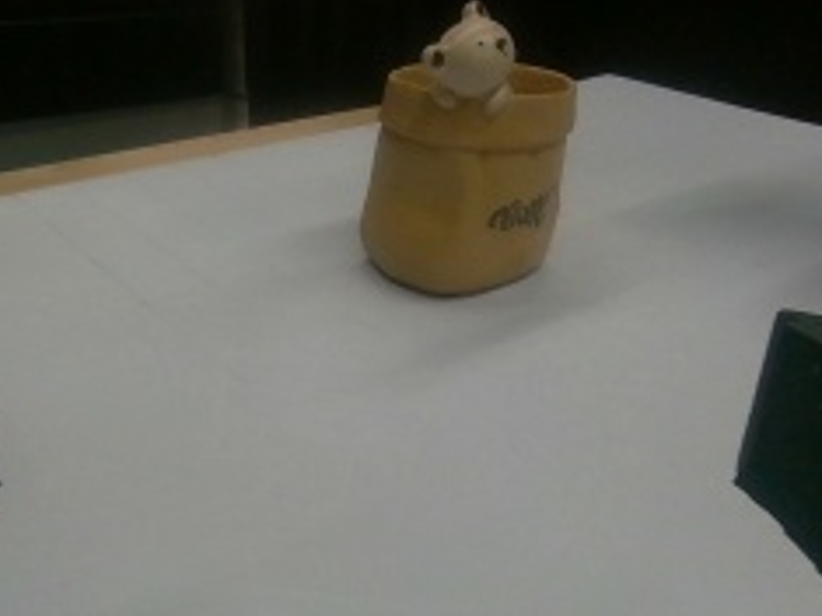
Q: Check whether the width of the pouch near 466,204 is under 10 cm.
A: Yes
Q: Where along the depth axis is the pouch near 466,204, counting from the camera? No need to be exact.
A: About 29 cm.
